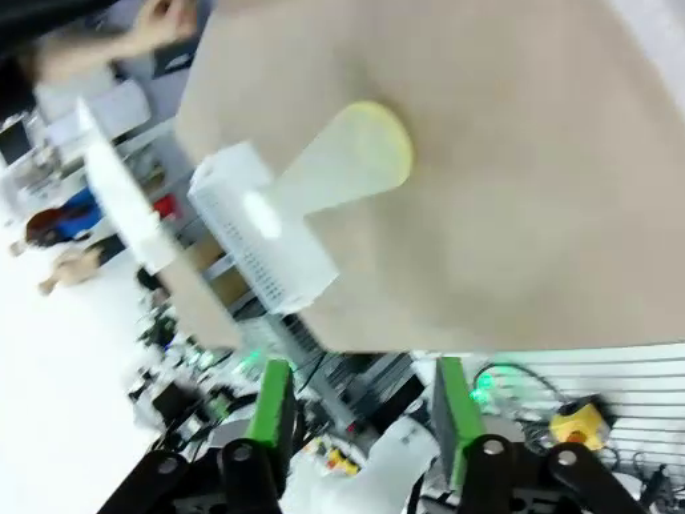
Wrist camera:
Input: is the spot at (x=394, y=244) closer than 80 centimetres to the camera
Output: yes
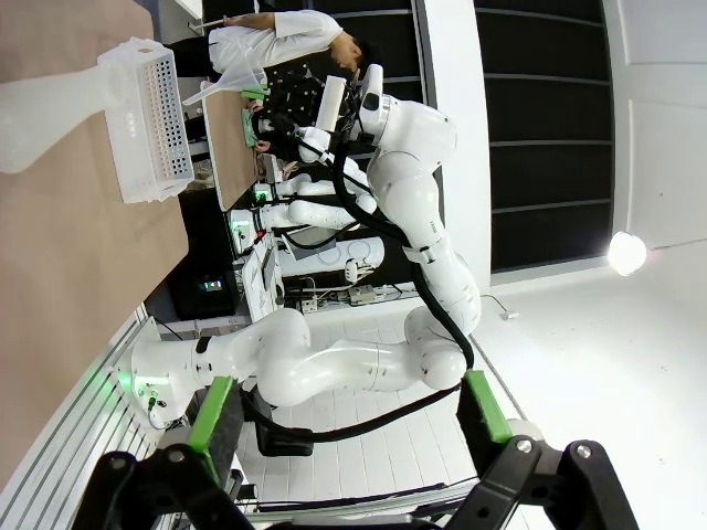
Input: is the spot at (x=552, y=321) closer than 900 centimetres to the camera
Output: yes
